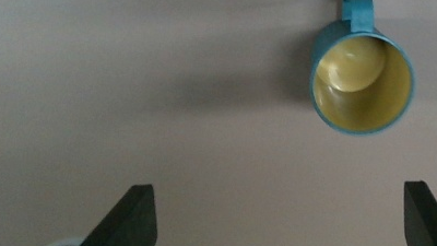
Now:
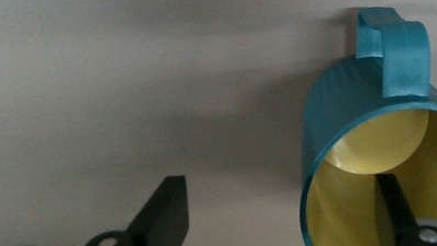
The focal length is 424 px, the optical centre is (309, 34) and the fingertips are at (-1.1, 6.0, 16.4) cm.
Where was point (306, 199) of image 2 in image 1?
[313, 90]
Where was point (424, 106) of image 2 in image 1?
[369, 35]
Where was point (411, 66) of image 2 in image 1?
[364, 17]
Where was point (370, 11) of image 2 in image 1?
out of view
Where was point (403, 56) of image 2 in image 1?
[360, 12]
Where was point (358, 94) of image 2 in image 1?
[341, 33]
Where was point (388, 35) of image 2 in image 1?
[354, 2]
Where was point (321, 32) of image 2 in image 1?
[323, 5]
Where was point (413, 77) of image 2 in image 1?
[365, 22]
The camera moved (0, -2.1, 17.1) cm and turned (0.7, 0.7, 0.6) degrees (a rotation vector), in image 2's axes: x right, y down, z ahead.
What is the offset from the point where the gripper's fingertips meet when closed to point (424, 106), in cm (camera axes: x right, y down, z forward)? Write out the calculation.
In image 1: (369, 35)
Lens distortion: small
With the camera's turn undone = (369, 35) rotated by (-0.7, -0.7, -0.6) degrees = (364, 40)
Shift in y = 40 - 106 = -66 px
Pixels from centre = 40 - 34 = 6 px
Depth = (focal length * move down - pixels from centre * move ahead) / shift = (424 * (-2.1) - 6 * 17.1) / (-66) = (-890.4 - 102.6) / (-66) = -993 / (-66) = 15.0 cm
Right of the camera = (x - centre x) * depth / focal length = (424 - 309) * 15.0 / 424 = 4.1 cm
Down from the camera = (y - centre y) * depth / focal length = (106 - 34) * 15.0 / 424 = 2.5 cm
From the fingertips = (right, down, depth) - fingertips = (4.1, 2.5, 15.0) - (-1.1, 6.0, 16.4) = (5.2, -3.5, -1.4) cm
Would closing now pinch that exact spot? no
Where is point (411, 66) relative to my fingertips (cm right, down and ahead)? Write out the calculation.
In image 1: (364, 17)
Lens distortion: small
With the camera's turn undone = (364, 17) rotated by (-0.7, -0.7, -0.6) degrees = (359, 22)
Shift in x = 359 - 411 = -52 px
Pixels from centre = 359 - 309 = 50 px
Depth = (focal length * move right - pixels from centre * move ahead) / shift = (424 * 0 - 50 * 17.1) / (-52) = (0 - 855) / (-52) = -855 / (-52) = 16.4 cm
Right of the camera = (x - centre x) * depth / focal length = (411 - 309) * 16.4 / 424 = 3.9 cm
Down from the camera = (y - centre y) * depth / focal length = (66 - 34) * 16.4 / 424 = 1.2 cm
From the fingertips = (right, down, depth) - fingertips = (3.9, 1.2, 16.4) - (-1.1, 6.0, 16.4) = (5.0, -4.8, 0.0) cm
Would closing now pinch that exact spot? no
